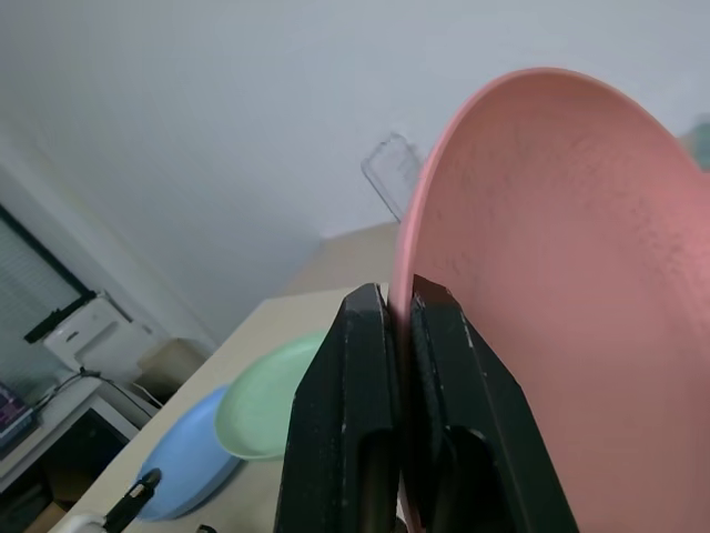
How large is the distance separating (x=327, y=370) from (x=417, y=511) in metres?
0.028

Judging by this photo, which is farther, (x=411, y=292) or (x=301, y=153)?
(x=301, y=153)

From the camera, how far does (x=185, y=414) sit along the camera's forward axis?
0.620 m

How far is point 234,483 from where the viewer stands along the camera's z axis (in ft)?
1.549

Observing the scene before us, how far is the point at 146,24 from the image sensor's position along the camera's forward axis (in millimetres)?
831

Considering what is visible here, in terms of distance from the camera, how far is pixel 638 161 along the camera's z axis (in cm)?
16.7

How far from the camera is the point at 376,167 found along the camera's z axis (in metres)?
0.690

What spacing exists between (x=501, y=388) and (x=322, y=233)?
2.928ft

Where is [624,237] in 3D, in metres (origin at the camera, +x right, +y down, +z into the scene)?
(0.104, -0.011, 0.166)

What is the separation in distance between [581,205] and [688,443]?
0.085 metres

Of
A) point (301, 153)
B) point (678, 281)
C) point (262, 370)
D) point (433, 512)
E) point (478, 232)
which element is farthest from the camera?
point (301, 153)

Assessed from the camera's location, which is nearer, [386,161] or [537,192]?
[537,192]

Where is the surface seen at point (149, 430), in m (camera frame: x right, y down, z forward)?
(-0.322, 0.263, 0.698)

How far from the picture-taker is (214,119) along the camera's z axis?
2.933 feet

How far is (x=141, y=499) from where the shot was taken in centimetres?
38.0

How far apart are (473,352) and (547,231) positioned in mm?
94

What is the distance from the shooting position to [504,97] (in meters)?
0.128

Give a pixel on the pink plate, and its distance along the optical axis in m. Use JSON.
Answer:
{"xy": [578, 278], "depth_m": 0.149}
